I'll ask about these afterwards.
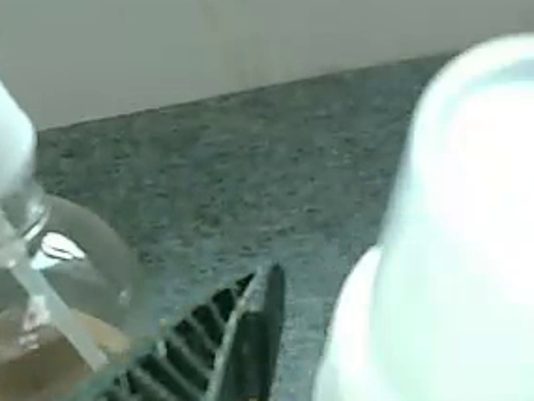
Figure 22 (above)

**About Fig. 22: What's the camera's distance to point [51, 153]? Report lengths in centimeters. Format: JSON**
{"value_cm": 32}

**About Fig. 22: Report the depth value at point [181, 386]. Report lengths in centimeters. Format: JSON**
{"value_cm": 10}

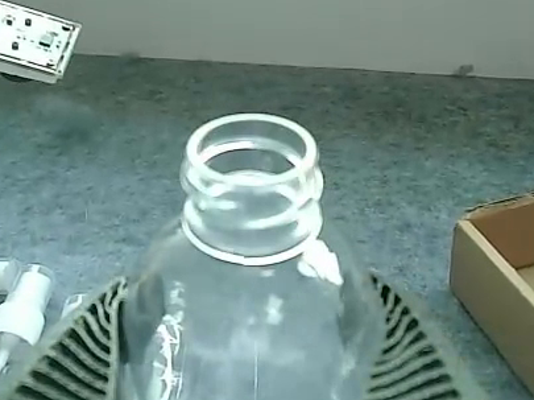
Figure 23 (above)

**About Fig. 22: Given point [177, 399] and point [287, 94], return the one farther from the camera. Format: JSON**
{"value": "point [287, 94]"}

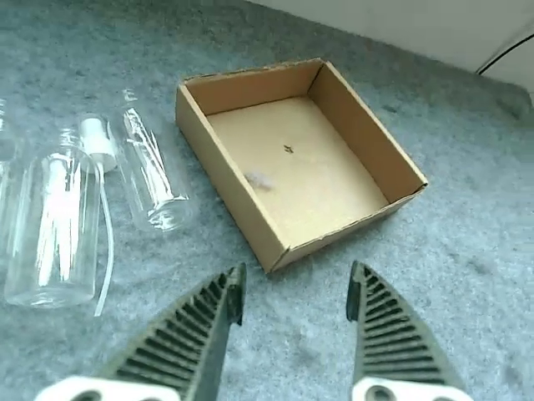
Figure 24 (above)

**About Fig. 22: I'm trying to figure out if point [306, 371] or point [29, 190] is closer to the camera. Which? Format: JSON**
{"value": "point [29, 190]"}

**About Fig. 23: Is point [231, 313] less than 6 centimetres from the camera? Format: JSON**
{"value": false}

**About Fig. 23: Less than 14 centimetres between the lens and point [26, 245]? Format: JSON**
{"value": false}

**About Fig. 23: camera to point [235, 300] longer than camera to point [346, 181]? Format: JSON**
{"value": false}

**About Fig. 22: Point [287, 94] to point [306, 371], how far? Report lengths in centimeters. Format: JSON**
{"value_cm": 14}

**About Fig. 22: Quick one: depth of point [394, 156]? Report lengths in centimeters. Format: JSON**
{"value_cm": 30}

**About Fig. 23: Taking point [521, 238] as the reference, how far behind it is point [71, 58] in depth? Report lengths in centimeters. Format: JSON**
{"value_cm": 24}

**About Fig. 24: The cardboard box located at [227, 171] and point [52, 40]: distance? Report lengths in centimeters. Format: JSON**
{"value_cm": 21}

